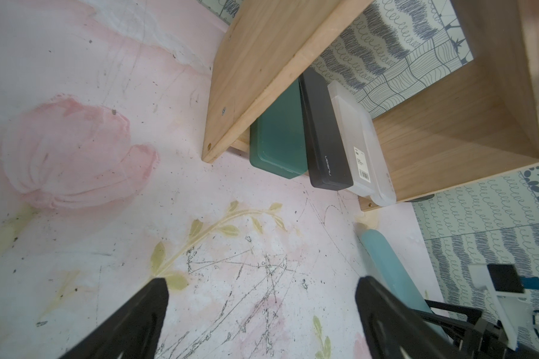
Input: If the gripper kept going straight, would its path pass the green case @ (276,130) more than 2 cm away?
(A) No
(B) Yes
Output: (B) Yes
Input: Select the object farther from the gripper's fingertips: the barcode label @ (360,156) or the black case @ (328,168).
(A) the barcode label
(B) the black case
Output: (A) the barcode label
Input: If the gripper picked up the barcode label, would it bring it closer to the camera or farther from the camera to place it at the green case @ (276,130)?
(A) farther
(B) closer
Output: (B) closer
